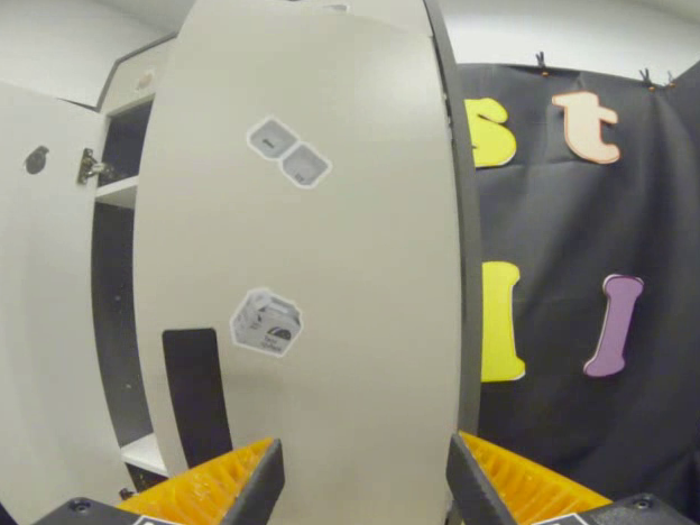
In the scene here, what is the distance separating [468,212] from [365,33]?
232 millimetres

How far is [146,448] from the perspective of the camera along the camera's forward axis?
44.2cm

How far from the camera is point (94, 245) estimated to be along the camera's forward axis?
1.438 feet

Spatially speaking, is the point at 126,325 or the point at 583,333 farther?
the point at 583,333

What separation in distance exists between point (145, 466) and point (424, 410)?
17.68 inches

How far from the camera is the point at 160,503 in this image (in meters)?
0.077

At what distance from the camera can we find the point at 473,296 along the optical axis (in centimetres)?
28.5

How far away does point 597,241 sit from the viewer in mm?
745

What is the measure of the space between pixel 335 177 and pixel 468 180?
113 mm

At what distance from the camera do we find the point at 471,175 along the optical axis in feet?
0.967

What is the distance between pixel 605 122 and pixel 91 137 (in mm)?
1188

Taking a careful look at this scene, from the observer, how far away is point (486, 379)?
76.5 cm

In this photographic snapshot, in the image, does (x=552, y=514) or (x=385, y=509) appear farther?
(x=385, y=509)

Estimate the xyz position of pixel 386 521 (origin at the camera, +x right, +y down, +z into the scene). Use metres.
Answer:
(0.035, 0.281, 0.261)

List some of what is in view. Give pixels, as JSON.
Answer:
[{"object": "handle", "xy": [194, 395]}]

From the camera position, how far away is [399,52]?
0.291 m

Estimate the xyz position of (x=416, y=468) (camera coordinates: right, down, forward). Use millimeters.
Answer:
(59, 204, 264)

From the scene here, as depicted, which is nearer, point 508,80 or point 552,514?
point 552,514
